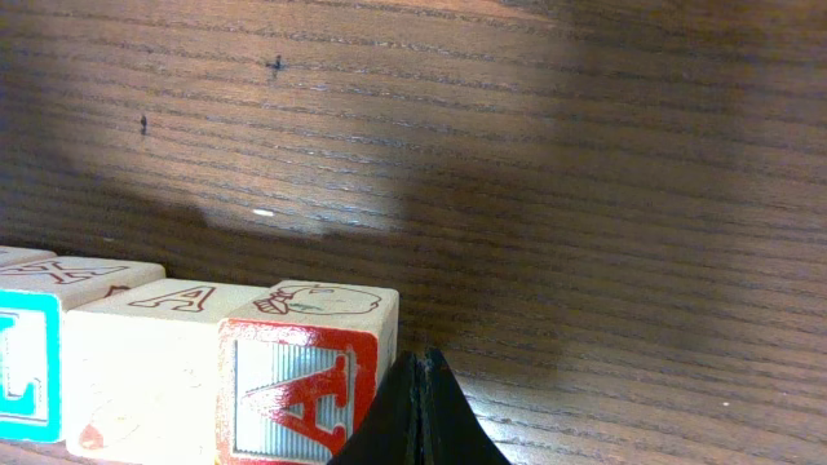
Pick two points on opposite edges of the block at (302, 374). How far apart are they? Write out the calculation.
Real span ~ 2.9 cm
Edges: (220, 372), (381, 376)
Span in pixels = sqrt((381 - 220)**2 + (376 - 372)**2) = 161 px
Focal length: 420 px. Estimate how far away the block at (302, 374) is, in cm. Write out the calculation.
Depth = focal length * real span / span in pixels = 420 * 2.9 / 161 = 7.6 cm
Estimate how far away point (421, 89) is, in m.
0.096
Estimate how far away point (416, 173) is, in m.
0.098
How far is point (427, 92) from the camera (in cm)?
9.6
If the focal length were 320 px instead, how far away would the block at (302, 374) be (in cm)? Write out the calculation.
Depth = focal length * real span / span in pixels = 320 * 2.9 / 161 = 5.8 cm
